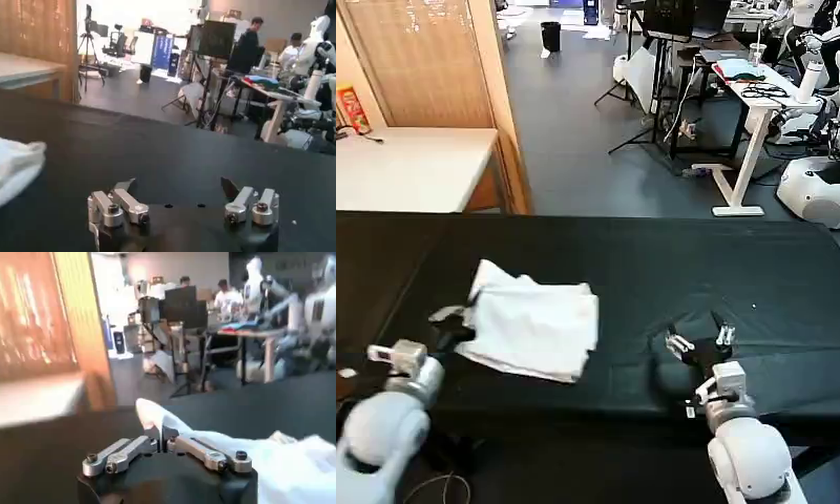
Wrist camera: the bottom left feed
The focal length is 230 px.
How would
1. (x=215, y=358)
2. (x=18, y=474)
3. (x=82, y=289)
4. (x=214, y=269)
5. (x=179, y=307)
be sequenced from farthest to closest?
1. (x=214, y=269)
2. (x=215, y=358)
3. (x=179, y=307)
4. (x=82, y=289)
5. (x=18, y=474)

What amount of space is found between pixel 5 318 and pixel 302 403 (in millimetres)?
1393

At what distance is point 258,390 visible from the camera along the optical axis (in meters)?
0.66

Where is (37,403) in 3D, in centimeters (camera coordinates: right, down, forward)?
(-37.1, 7.3, 60.8)

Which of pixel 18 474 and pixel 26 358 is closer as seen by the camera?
pixel 18 474

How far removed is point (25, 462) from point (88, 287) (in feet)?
2.71

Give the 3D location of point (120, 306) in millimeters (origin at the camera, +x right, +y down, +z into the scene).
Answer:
(-1064, -1603, 4986)

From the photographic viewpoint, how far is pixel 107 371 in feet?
3.44

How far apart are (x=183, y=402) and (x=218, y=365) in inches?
144.76

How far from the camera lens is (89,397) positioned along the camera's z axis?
116.5 centimetres

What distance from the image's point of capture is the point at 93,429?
464 mm

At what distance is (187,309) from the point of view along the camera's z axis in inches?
94.21

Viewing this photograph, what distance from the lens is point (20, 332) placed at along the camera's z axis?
3.854 feet

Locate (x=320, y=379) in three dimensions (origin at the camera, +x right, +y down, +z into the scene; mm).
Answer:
(458, 3, 717)

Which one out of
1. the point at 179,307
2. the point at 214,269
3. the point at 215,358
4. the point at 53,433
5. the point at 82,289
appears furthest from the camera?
the point at 214,269

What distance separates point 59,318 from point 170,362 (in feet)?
8.19

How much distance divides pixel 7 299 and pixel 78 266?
18.99 inches

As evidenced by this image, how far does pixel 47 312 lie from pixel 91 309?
0.36 m

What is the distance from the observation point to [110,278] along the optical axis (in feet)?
16.07

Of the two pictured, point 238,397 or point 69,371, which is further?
point 69,371

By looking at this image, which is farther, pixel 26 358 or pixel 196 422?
pixel 26 358

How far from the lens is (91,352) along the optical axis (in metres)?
1.07

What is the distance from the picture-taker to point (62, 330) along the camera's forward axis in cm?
120.0
